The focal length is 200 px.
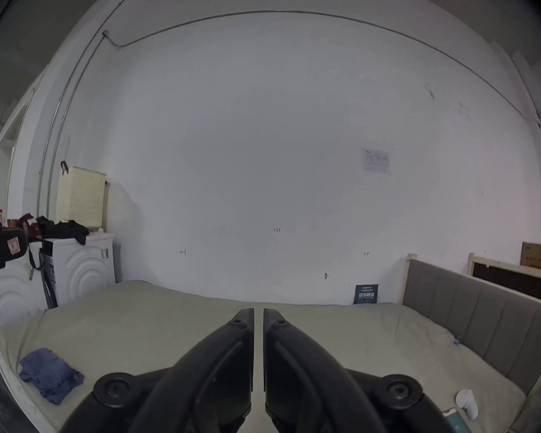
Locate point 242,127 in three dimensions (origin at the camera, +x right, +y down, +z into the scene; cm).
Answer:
(-18.9, -61.2, 126.0)

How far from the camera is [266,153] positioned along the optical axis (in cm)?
124.6

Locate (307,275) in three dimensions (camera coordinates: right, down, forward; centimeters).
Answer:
(24.1, 37.4, 120.3)

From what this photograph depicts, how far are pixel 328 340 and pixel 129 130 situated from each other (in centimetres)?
204.5

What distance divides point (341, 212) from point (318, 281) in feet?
1.523

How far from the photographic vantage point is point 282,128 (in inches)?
49.14

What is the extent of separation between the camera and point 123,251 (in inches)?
50.08

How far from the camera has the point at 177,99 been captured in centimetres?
129.5

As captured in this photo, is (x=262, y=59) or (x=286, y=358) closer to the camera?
(x=286, y=358)

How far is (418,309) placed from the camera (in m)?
0.865

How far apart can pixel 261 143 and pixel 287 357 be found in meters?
1.304

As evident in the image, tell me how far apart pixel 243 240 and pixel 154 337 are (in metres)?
0.770

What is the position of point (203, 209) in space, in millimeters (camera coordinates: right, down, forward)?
(-445, -47, 1249)

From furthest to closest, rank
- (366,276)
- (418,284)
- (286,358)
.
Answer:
(366,276)
(418,284)
(286,358)

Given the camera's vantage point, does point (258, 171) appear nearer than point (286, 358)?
No

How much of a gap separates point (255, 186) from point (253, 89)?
0.755 metres

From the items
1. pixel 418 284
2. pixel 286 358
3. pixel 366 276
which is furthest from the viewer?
pixel 366 276

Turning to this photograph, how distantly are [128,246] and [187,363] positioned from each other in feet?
5.391

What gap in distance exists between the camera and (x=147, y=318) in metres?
0.734

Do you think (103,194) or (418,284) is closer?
(418,284)

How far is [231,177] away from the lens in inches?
49.19

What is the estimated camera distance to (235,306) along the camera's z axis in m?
1.049

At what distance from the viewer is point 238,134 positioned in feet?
4.131
